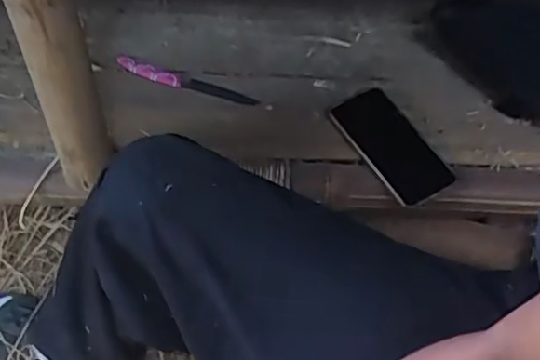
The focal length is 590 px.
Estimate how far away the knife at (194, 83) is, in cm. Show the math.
Edges: (117, 61), (257, 105)
Real size parallel to the image plane ≈ 19.2 cm
Size in the image = √((257 − 117)² + (105 − 61)²) = 147 px
Distance from the camera = focal length × real size ÷ size in the image = 590 × 19.2 ÷ 147 = 77.1 cm
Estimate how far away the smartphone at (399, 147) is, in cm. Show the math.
Edges: (349, 97), (432, 196)
Real size parallel to the image plane ≈ 16.1 cm
Size in the image = √((432 − 349)² + (196 − 97)²) = 129 px
Distance from the camera = focal length × real size ÷ size in the image = 590 × 16.1 ÷ 129 = 73.6 cm
